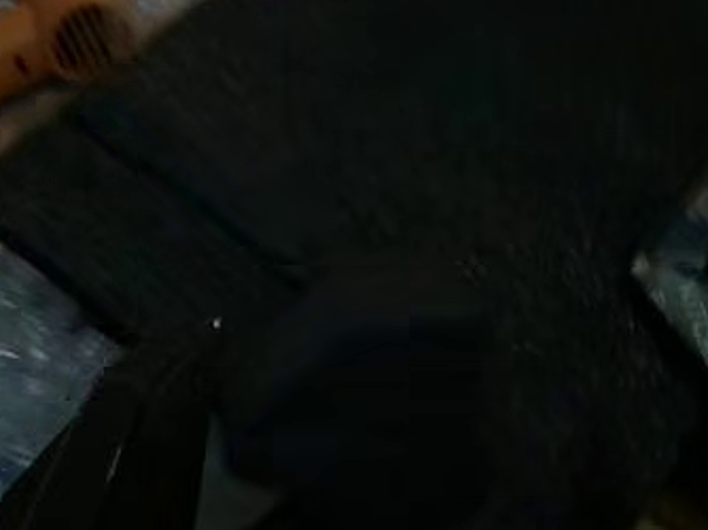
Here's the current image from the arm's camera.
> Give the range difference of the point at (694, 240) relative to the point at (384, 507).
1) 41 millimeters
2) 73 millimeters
1
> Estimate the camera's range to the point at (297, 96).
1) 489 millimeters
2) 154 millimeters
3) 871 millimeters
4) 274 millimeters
2
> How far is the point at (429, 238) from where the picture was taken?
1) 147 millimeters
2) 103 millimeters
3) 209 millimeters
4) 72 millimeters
1
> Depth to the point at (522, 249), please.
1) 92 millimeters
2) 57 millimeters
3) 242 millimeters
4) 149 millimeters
4
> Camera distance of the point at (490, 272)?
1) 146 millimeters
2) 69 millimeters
1
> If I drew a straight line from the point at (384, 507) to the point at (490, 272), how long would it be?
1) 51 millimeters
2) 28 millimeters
1
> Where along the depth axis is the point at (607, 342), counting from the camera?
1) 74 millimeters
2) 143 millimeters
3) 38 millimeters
2
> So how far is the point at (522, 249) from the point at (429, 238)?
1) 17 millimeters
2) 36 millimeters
1
